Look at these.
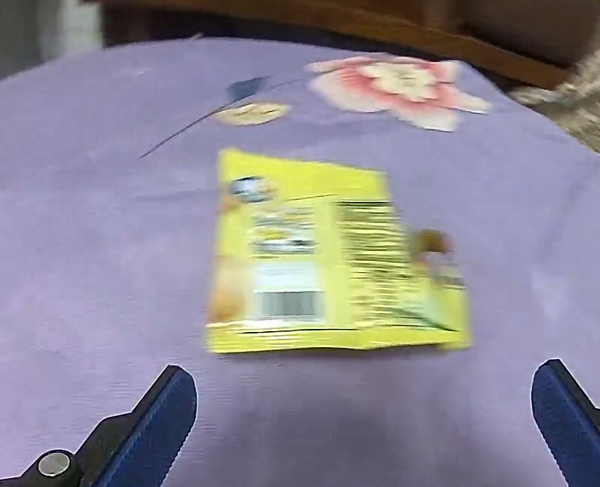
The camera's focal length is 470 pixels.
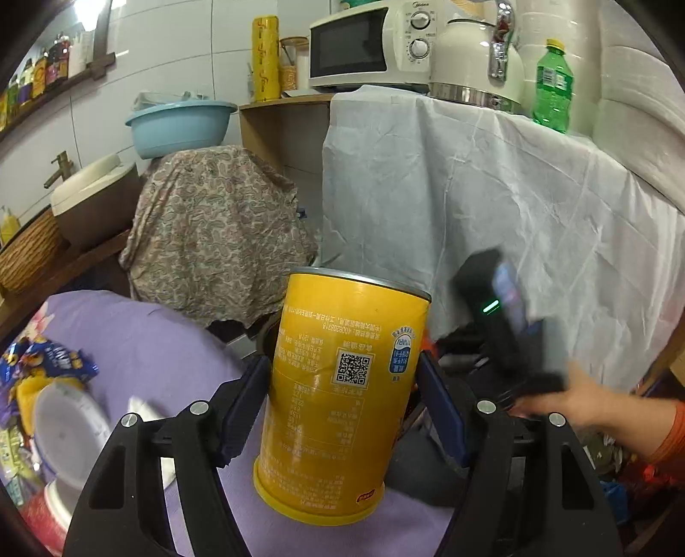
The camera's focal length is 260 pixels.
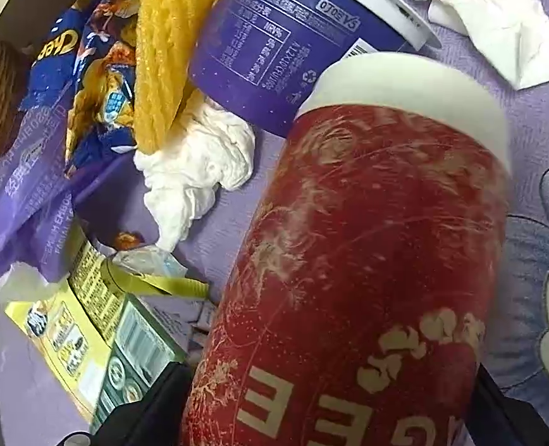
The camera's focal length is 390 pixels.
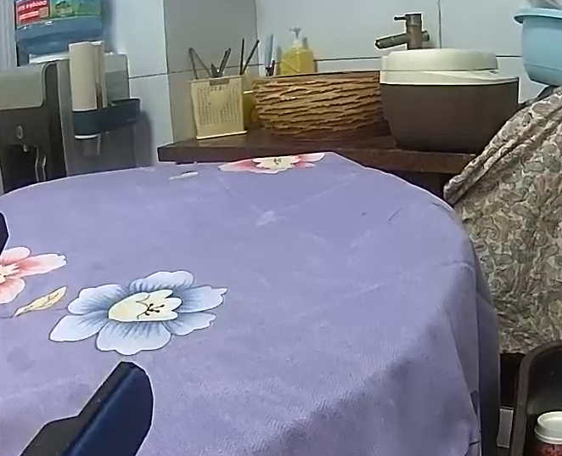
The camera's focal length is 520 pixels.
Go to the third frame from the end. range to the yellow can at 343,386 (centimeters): 8.5
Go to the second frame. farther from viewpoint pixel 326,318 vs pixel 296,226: pixel 296,226
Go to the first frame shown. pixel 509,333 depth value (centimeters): 21.9
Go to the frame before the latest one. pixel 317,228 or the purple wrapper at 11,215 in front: pixel 317,228
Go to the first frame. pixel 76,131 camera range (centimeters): 28.4
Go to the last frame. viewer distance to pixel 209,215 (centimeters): 60.6
